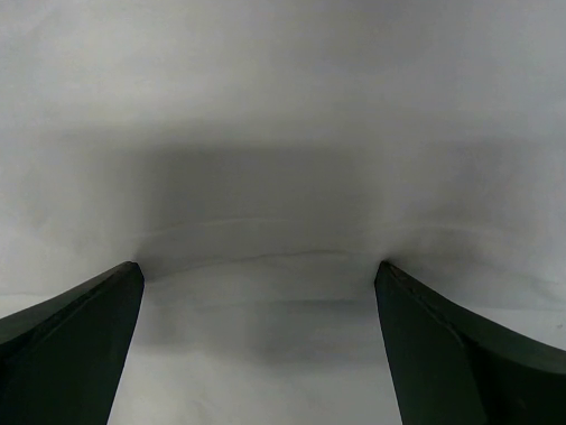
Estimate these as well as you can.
Input: Distance of the spot at x=324, y=1 from camera < 2 in? (yes/no)
Output: No
Input: Who is nearer to the camera, the spot at x=423, y=75 or the spot at x=192, y=185?
Output: That's the spot at x=423, y=75.
Input: Where along the depth axis is the spot at x=243, y=140, counting from the camera?
Output: I'd estimate 4.8 in.
Input: When you look at this photo, can you tell me which of the two, the spot at x=372, y=268 or the spot at x=258, y=384, is positioned farther away from the camera that took it?
Output: The spot at x=258, y=384 is further away.
Input: Next, the distance between the spot at x=382, y=302 and the spot at x=372, y=268.
Output: Looks like 0.5 in.
Input: What's the distance to the spot at x=382, y=302 from the camera position?
Output: 5.7 in.
